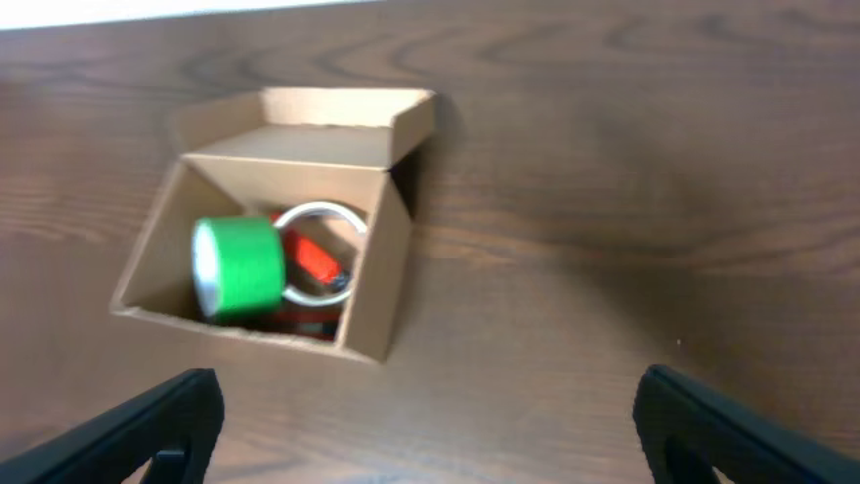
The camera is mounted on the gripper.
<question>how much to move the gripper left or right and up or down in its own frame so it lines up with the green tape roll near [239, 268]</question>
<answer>Left 14.2 centimetres, then down 8.5 centimetres.</answer>
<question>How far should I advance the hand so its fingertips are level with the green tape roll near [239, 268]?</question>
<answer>21.8 centimetres.</answer>
